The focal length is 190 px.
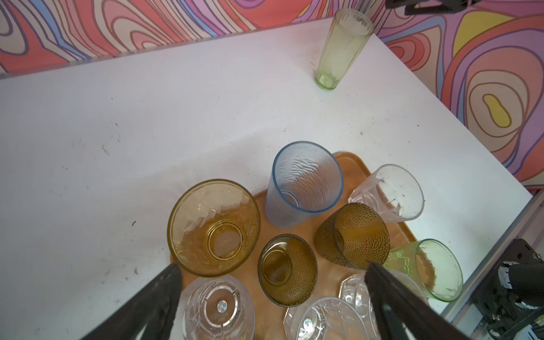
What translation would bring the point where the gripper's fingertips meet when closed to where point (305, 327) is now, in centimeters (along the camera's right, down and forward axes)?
(4.5, 16.2, 17.5)

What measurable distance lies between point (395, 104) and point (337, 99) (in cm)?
16.6

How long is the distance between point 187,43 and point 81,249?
451 mm

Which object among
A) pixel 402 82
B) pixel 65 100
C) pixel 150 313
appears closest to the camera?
pixel 150 313

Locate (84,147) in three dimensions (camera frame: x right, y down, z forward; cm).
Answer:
(-32.4, -3.1, 32.6)

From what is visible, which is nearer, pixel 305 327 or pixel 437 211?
pixel 305 327

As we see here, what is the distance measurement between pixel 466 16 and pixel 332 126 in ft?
1.497

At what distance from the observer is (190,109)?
393 millimetres

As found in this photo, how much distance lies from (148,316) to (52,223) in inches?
13.29

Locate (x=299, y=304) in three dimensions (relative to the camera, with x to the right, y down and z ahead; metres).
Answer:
(0.029, 0.144, 0.214)

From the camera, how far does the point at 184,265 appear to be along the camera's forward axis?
0.160 m

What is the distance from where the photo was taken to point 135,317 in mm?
66

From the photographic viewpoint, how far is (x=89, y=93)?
368 millimetres

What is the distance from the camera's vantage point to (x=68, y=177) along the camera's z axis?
0.302 metres

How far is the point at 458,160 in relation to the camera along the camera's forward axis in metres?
0.467

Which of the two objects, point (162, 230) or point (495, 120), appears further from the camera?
point (495, 120)

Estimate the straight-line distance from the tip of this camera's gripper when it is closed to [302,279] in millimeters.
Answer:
192

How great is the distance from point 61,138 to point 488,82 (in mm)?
956

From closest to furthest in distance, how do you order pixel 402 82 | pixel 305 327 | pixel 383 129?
pixel 305 327 → pixel 383 129 → pixel 402 82

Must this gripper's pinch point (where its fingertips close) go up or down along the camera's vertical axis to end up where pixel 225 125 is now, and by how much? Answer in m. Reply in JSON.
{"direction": "up", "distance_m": 0.130}

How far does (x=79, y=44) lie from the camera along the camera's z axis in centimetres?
39.7

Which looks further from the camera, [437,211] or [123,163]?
[437,211]

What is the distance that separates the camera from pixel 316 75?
48.6 centimetres

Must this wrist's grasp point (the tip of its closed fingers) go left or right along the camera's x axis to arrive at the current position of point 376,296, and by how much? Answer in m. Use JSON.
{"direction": "right", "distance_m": 0.047}

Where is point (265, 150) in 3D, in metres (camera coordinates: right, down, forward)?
(-0.017, -0.030, 0.385)

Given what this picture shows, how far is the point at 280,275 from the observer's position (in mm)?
292

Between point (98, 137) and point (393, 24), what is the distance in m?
0.870
